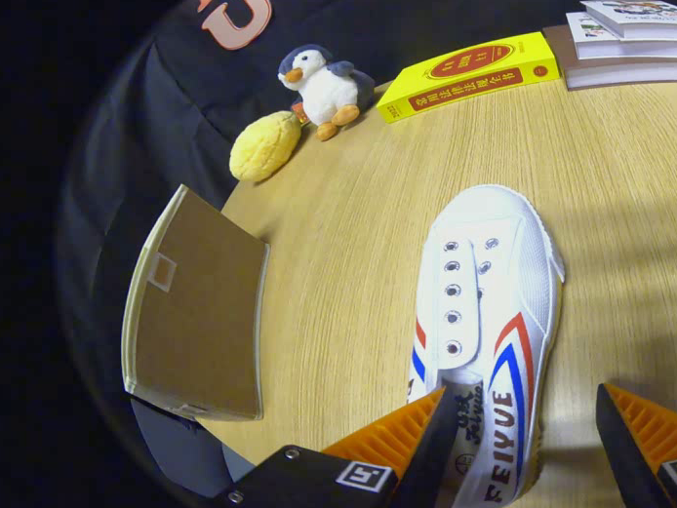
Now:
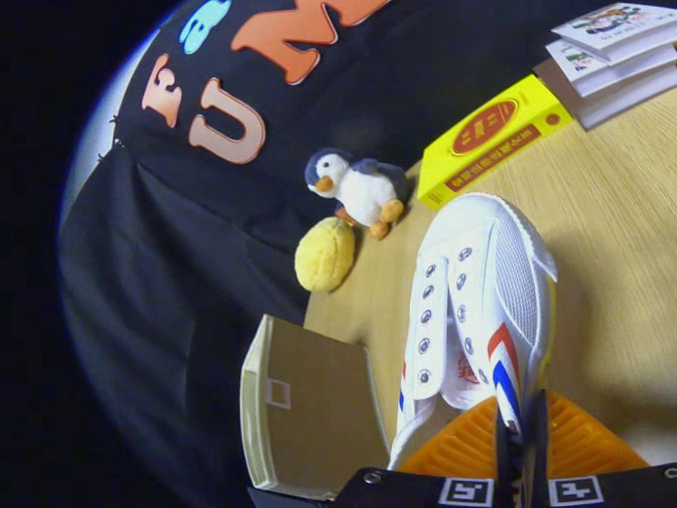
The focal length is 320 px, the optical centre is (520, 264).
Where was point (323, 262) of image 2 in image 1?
[259, 151]
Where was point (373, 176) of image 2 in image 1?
[342, 79]
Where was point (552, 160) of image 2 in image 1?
[523, 105]
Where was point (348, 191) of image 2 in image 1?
[313, 87]
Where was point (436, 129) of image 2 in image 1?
[424, 54]
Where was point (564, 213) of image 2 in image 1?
[516, 151]
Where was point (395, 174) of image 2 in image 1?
[365, 82]
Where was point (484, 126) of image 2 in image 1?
[470, 60]
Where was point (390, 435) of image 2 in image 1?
[260, 345]
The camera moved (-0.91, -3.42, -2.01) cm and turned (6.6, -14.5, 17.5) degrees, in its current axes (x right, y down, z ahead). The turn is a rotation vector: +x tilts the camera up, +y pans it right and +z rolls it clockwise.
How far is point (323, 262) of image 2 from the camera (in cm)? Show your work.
In image 1: (259, 151)
Lens distortion: too large to triangulate
Depth by eye ≈ 56.9 cm
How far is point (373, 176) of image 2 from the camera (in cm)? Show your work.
In image 1: (342, 79)
Lens distortion: too large to triangulate
Depth by eye ≈ 52.9 cm
